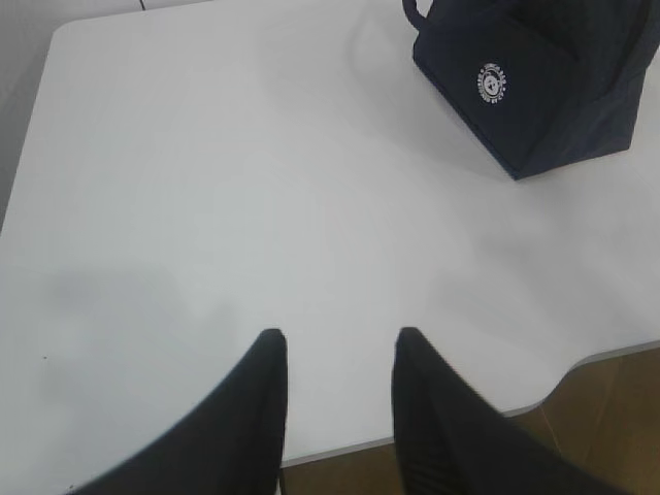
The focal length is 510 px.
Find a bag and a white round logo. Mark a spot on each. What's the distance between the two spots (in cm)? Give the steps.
Bag: pixel (541, 76), depth ≈ 38.6 cm
White round logo: pixel (491, 81), depth ≈ 43.5 cm
Offset in the image plane ≈ 2.5 cm
Depth offset = 43.5 - 38.6 = 4.9 cm
Straight-line distance = sqrt(offset in the image plane^2 + depth offset^2) = sqrt(2.5^2 + 4.9^2) = 5.5 cm
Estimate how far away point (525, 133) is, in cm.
41.9
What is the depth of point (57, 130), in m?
0.521
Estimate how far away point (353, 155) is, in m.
0.482
